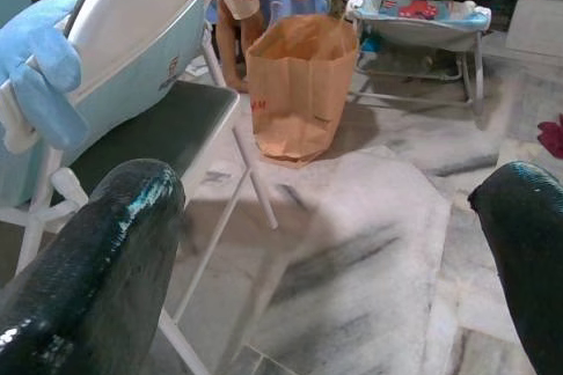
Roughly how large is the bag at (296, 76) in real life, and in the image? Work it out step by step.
True size ≈ 41.6 cm
Edges: (277, 160), (311, 14)
Apparent size = √((311 − 277)² + (160 − 14)²) = 150 px
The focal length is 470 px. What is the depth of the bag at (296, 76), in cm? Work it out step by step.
Depth = focal length × true size / apparent size = 470 × 41.6 / 150 = 130.3 cm
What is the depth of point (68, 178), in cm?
54.3
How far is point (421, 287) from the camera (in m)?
1.019
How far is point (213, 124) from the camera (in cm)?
79.7
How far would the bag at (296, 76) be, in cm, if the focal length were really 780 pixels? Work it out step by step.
Depth = focal length × true size / apparent size = 780 × 41.6 / 150 = 216.3 cm
